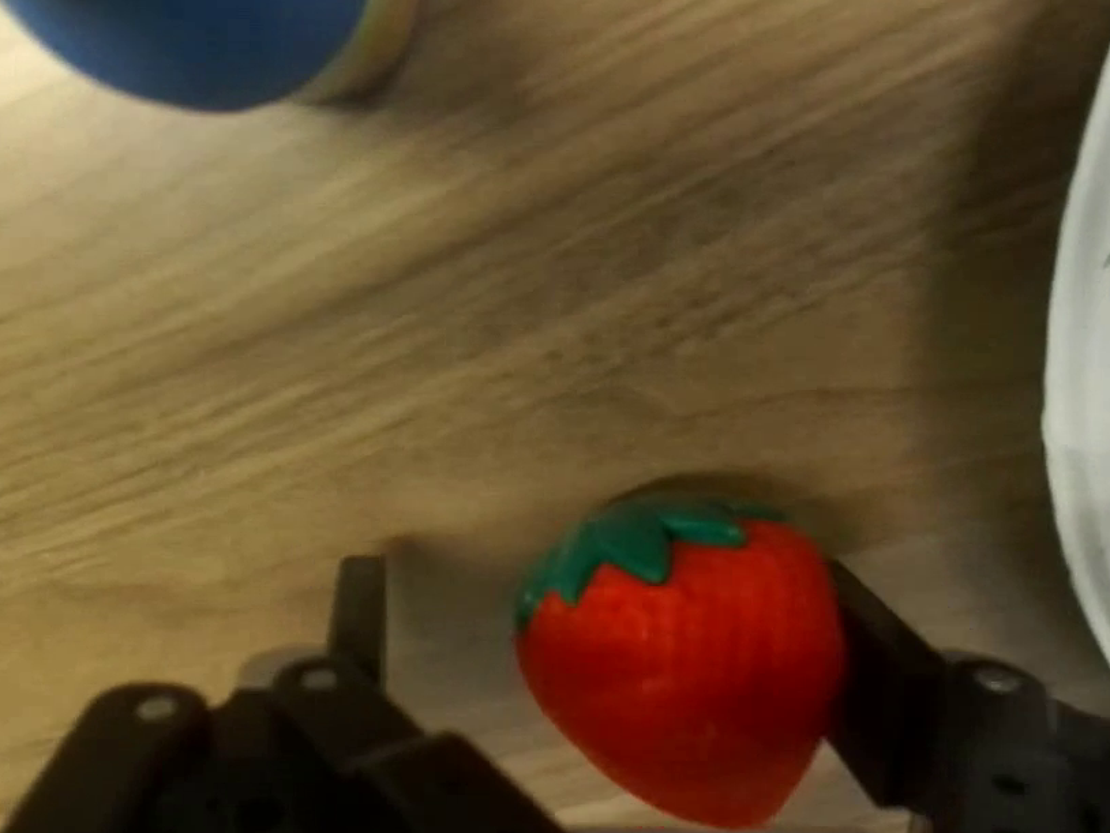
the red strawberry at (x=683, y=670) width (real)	4.4 cm
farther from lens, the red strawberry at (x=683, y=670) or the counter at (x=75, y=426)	the counter
